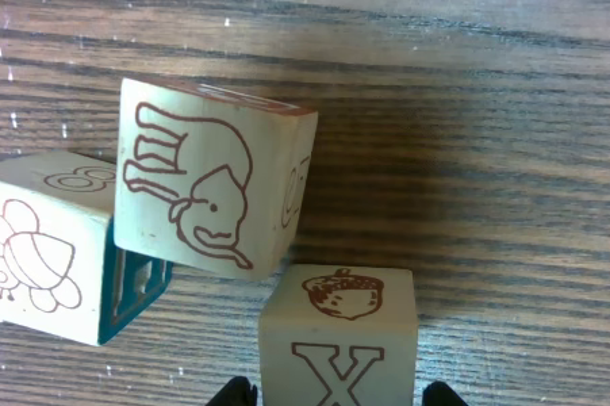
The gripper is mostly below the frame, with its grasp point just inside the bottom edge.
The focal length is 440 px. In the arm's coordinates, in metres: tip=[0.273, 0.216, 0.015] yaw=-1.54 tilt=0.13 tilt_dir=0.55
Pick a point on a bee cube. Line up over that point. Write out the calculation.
Bee cube: at (46, 276)
Going straight down, the gripper lands at: (349, 402)
Offset right in the image: about -0.058 m
Offset up in the image: about 0.030 m
Image right, in the arm's axes = (cos(yaw), sin(yaw)) = (cos(-1.54), sin(-1.54)) = (0.031, -1.000)
Image up, in the arm's axes = (-sin(yaw), cos(yaw)) = (1.000, 0.031)
Move = offset right * image right + offset up * image up = -0.058 * (0.031, -1.000) + 0.030 * (1.000, 0.031) = (0.028, 0.059) m
Target = tip + move = (0.273, 0.216) + (0.028, 0.059) = (0.301, 0.275) m
Distance to move = sqrt(0.028^2 + 0.059^2) = 0.065 m
Lined up before moving (within 0.02 m)? 0.065 >= 0.02, so no
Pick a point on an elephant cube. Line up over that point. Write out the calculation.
Elephant cube: at (214, 153)
Going straight down, the gripper lands at: (349, 402)
Offset right in the image: about -0.022 m
Offset up in the image: about 0.054 m
Image right, in the arm's axes = (cos(yaw), sin(yaw)) = (cos(-1.54), sin(-1.54)) = (0.031, -1.000)
Image up, in the arm's axes = (-sin(yaw), cos(yaw)) = (1.000, 0.031)
Move = offset right * image right + offset up * image up = -0.022 * (0.031, -1.000) + 0.054 * (1.000, 0.031) = (0.053, 0.024) m
Target = tip + move = (0.273, 0.216) + (0.053, 0.024) = (0.326, 0.240) m
Distance to move = sqrt(0.053^2 + 0.024^2) = 0.058 m
Lined up before moving (within 0.02 m)? 0.058 >= 0.02, so no
